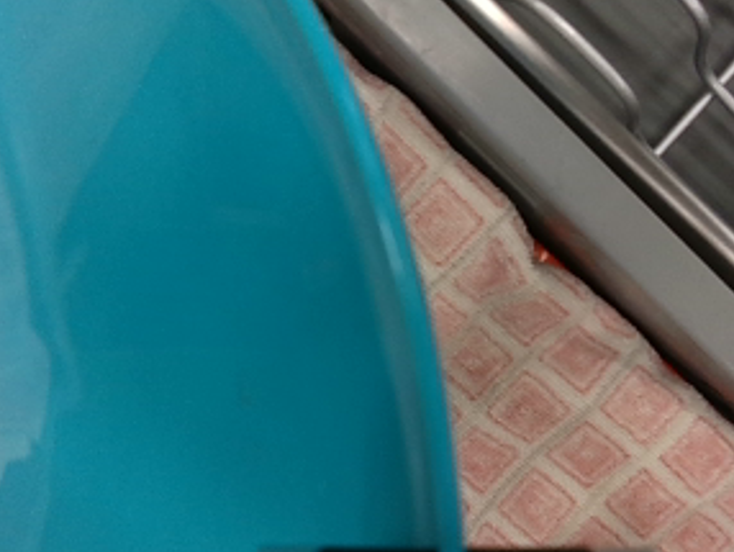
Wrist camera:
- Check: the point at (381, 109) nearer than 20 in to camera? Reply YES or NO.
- YES
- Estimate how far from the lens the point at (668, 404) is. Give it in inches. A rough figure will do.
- 9 in
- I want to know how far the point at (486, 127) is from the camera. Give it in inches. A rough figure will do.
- 8 in
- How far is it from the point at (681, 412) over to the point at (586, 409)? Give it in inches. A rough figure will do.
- 1 in
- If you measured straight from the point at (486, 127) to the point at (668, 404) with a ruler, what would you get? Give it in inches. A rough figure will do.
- 4 in
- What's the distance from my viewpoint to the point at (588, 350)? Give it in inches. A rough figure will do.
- 9 in
